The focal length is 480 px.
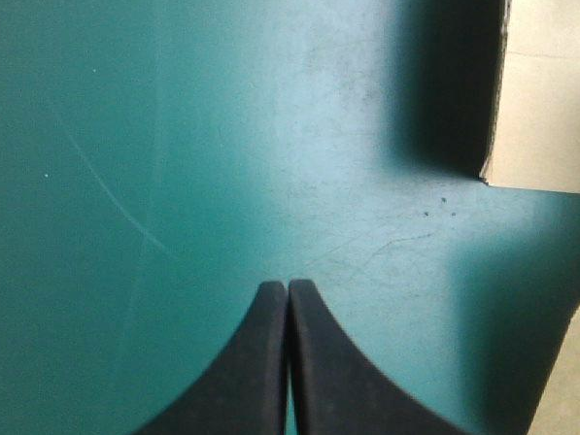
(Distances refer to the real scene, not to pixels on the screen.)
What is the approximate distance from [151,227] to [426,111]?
179 mm

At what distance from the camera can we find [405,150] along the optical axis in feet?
0.953

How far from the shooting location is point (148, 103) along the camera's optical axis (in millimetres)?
275

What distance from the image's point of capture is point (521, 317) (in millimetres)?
306

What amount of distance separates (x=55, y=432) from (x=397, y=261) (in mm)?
225

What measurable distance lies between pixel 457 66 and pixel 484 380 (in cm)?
19.3

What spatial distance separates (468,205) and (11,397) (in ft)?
0.962

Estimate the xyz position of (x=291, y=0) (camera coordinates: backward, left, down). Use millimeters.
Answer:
(-275, -1, -127)

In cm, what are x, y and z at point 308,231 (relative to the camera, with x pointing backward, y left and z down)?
(-29.0, -1.1, 0.8)

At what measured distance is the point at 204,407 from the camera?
0.227ft

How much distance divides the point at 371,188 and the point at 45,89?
19.7 cm

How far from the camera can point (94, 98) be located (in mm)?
272

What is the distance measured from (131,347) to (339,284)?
12.8 cm

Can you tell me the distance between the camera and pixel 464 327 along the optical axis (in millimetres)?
304

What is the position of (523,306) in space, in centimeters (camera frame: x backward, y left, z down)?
(-30.6, -14.4, 5.5)

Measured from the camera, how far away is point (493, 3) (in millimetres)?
285

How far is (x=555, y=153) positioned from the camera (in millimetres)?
296

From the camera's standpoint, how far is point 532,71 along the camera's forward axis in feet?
0.950
